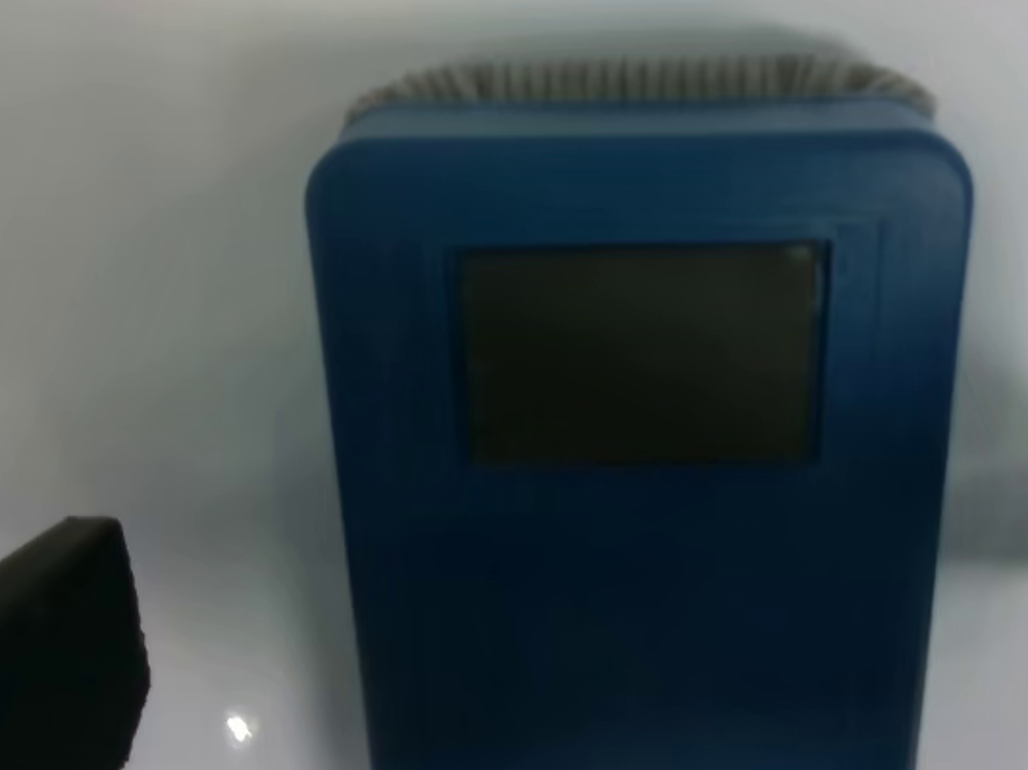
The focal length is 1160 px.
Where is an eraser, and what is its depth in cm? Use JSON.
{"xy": [640, 486], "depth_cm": 10.8}
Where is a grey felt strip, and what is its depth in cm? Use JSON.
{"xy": [630, 79], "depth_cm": 11.8}
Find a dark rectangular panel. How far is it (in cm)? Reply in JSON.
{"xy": [640, 353], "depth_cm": 10.3}
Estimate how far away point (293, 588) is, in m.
0.143
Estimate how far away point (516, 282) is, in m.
0.101
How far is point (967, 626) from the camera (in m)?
0.132
